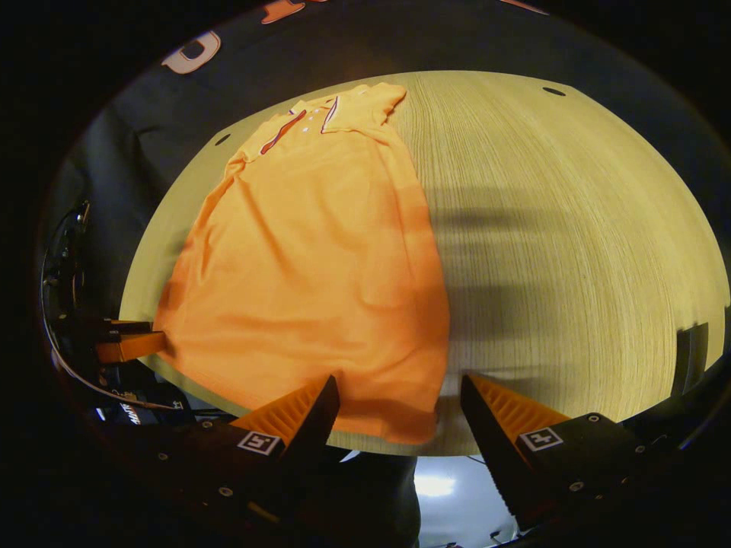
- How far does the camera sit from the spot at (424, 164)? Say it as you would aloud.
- Two hundred one millimetres
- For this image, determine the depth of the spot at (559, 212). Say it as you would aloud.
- One hundred forty-two millimetres
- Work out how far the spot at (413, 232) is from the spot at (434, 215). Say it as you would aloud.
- Twenty-five millimetres
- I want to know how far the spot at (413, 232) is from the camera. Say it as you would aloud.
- One hundred sixty-nine millimetres
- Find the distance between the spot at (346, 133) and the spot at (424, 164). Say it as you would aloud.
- One hundred twenty-nine millimetres
